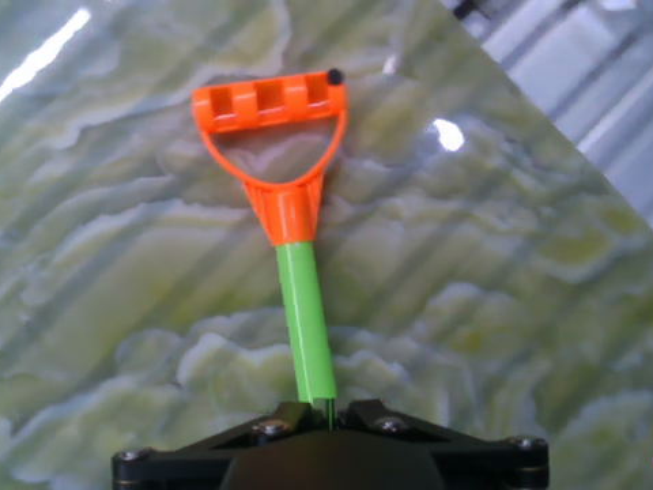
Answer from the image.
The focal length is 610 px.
1. How far does pixel (172, 149) sit from pixel (7, 259) in inches?
3.9 inches
2. Now find how far pixel (456, 409) is from pixel (306, 158). Measure in inches.
6.3 inches
3. In the actual world, pixel (297, 260) is how far from pixel (181, 104) in inches?
4.1 inches
4. How far is pixel (172, 149) from me, looking through this camera in inches?
12.7 inches
5. What's the z-distance of pixel (456, 409) from the camera in inches?
13.3 inches
6. Has pixel (501, 26) got more than 30 inches of space between it and the camera? (yes/no)
no
7. Give the depth of pixel (7, 259) relative to the camera. Measure in inches.
12.5 inches
